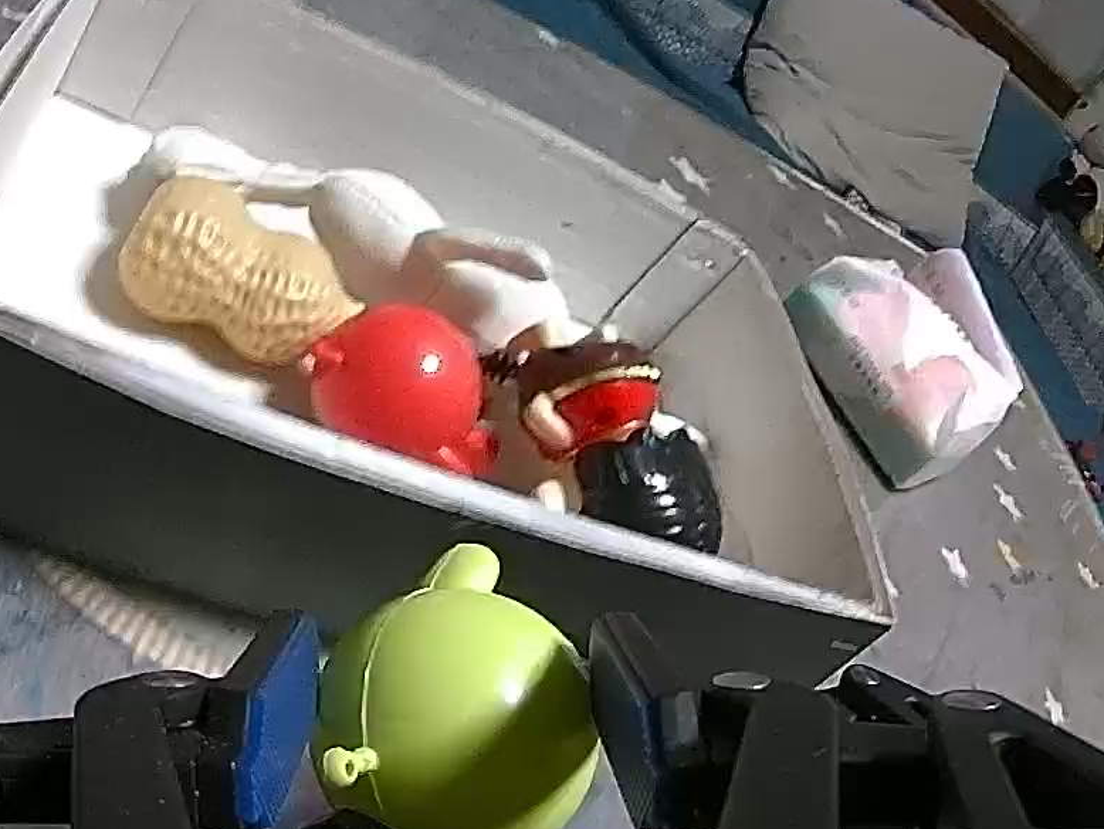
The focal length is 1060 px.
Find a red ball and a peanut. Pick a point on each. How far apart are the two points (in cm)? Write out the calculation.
Red ball: at (400, 368), depth ≈ 28.8 cm
Peanut: at (223, 280), depth ≈ 29.4 cm
Gap in the image plane ≈ 5.7 cm
Depth gap = 29.4 - 28.8 = 0.6 cm
Total distance = √(gap in the image plane² + depth gap²) = √(5.7² + 0.6²) = 5.7 cm
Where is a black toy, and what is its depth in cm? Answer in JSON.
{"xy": [656, 493], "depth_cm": 29.7}
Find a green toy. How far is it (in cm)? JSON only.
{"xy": [464, 720], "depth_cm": 14.6}
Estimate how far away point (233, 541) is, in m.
0.237
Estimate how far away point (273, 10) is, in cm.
34.1
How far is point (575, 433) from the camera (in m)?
0.315
